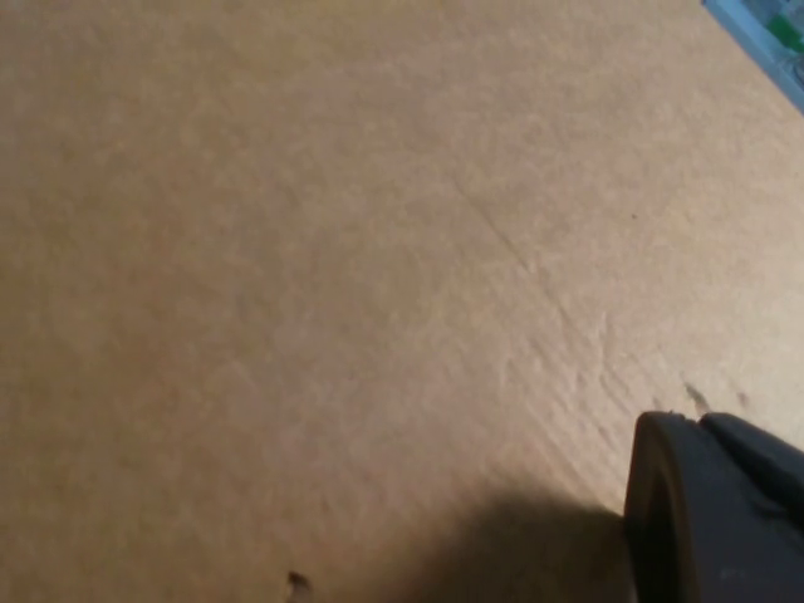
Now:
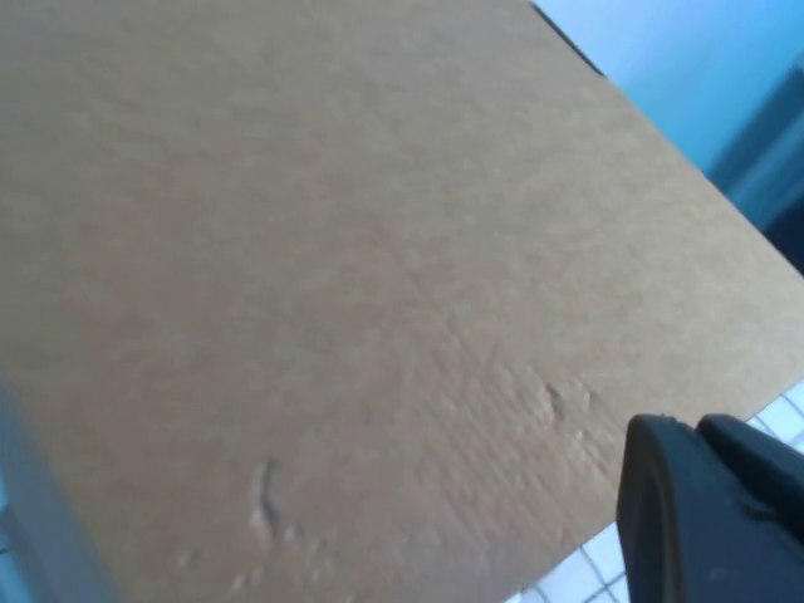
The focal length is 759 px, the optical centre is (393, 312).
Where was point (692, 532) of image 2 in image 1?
on the gripper
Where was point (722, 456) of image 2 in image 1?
on the gripper
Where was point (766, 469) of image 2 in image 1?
on the gripper
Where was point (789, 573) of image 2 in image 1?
on the gripper
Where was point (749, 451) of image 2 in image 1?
on the gripper
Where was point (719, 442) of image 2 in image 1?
on the gripper
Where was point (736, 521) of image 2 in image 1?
on the gripper
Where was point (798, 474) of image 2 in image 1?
on the gripper
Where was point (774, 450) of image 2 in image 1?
on the gripper
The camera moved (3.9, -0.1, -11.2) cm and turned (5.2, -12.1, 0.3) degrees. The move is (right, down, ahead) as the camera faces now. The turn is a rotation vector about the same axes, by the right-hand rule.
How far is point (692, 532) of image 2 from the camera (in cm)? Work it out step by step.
In image 1: it moves with the camera, so can't triangulate
Estimated depth ≈ 8.1 cm
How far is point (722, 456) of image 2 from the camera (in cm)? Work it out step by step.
In image 1: it moves with the camera, so can't triangulate
Estimated depth ≈ 10.1 cm
